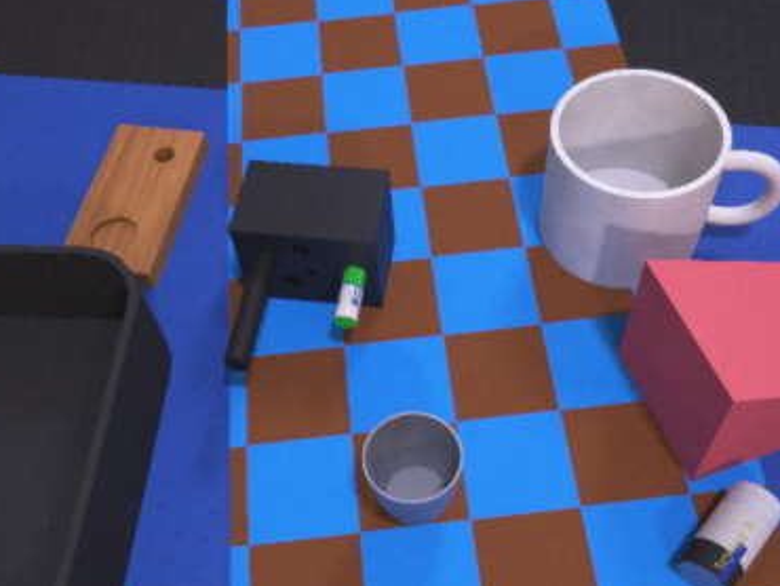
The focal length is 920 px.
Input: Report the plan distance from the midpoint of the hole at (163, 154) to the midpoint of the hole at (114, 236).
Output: 2.6 inches.
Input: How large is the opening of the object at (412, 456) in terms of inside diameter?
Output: 1.7 inches.
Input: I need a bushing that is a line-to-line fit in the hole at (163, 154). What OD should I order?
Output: 0.5 inches.
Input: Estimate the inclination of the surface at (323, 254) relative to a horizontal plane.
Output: 90 degrees.
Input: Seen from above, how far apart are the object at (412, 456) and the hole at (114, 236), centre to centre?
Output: 9.3 inches.
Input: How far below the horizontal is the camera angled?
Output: 54 degrees.
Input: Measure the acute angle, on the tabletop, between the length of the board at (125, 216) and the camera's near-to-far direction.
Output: 15 degrees.
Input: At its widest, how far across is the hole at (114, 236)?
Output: 1.1 inches.
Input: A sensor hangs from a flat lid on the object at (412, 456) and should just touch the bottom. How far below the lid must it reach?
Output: 1.7 inches.
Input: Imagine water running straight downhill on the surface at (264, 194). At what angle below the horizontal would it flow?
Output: 0 degrees.
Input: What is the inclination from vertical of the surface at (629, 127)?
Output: 0 degrees.
